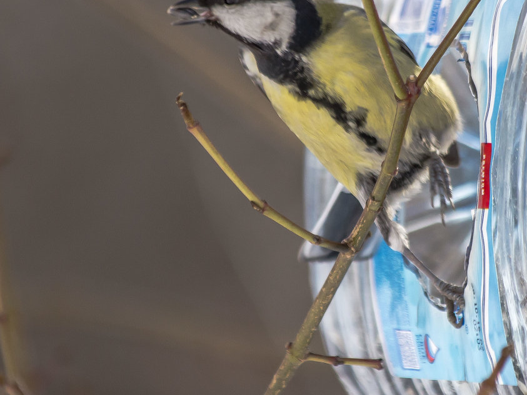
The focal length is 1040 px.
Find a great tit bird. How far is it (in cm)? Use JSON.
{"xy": [335, 87], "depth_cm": 23.7}
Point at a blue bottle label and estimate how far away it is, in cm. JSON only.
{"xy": [401, 287], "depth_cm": 29.4}
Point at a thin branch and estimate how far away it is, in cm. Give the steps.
Location: (247, 190)
Edges: (177, 103), (346, 251)
Size in pixels = sqrt((346 - 177)^2 + (251 - 103)^2) = 225 px
Real size: about 4.3 cm
Distance from the camera = focal length * real size / size in pixels = 1040 * 4.3 / 225 = 19.9 cm
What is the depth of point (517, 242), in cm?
24.9
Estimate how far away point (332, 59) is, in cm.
23.9
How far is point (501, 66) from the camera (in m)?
0.250
